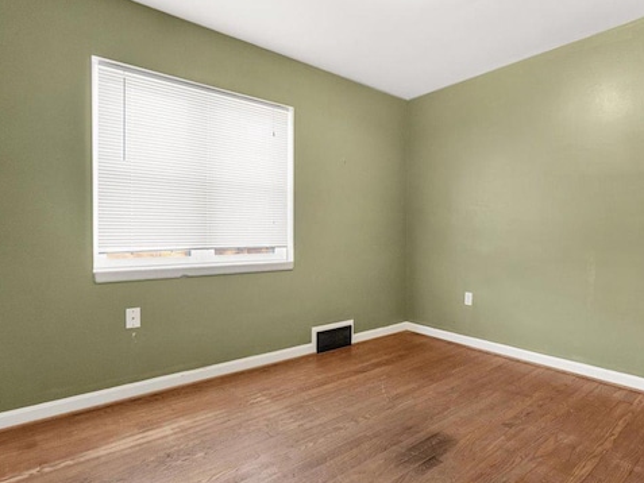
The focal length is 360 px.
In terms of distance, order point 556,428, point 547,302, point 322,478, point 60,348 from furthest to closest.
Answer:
point 547,302 > point 60,348 > point 556,428 > point 322,478

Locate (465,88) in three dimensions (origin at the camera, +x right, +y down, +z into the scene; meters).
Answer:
(1.41, -1.49, 3.41)

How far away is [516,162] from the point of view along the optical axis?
302 centimetres

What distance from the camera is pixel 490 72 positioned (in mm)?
3187

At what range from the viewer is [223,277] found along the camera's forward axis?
2860 millimetres

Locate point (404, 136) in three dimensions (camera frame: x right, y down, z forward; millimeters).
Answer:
(942, -1171, 3993)

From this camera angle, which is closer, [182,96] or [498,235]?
[182,96]

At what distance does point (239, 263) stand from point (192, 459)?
1.43 m

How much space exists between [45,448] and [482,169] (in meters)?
3.60

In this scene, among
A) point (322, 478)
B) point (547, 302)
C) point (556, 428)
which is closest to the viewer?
point (322, 478)

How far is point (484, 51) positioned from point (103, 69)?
2.76m

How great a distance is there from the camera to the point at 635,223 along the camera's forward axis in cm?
232

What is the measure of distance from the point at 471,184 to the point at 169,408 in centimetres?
304

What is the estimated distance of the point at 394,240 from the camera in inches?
155

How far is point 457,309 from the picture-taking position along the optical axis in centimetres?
350

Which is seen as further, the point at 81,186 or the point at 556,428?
the point at 81,186

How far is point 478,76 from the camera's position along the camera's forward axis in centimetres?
329

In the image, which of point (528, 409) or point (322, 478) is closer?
point (322, 478)

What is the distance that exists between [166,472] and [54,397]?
3.46ft

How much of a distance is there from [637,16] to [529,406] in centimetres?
270

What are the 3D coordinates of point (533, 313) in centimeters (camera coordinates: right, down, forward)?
(180, 61, 289)

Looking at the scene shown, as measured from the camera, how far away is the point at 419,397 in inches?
91.8

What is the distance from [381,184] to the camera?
380 centimetres
